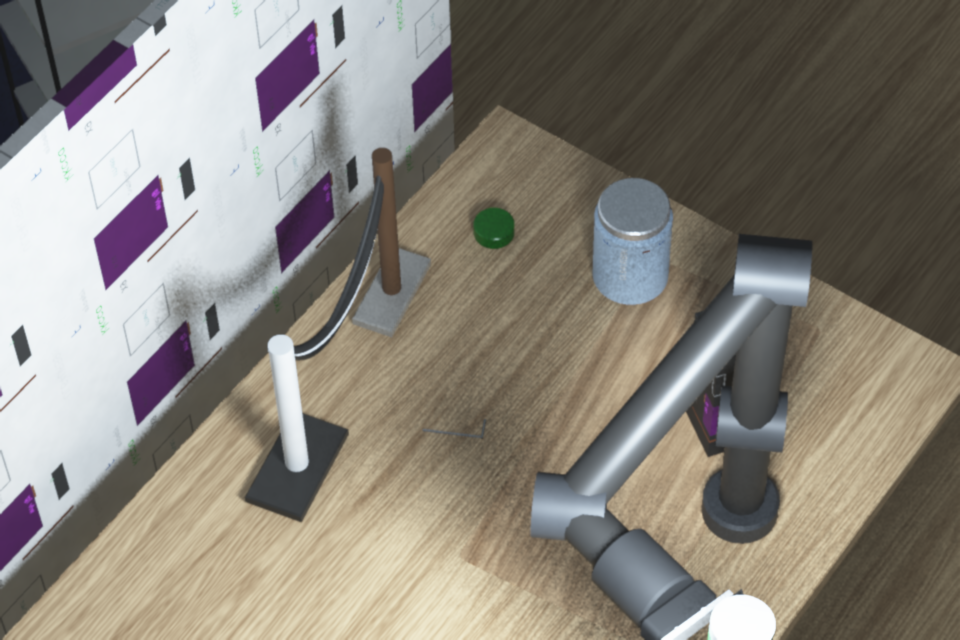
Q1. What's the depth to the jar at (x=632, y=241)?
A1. about 2.89 m

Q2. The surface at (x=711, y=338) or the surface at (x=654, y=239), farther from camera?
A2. the surface at (x=654, y=239)

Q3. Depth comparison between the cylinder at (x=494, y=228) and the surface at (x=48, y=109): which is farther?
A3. the cylinder at (x=494, y=228)

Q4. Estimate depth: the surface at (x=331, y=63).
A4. about 2.91 m

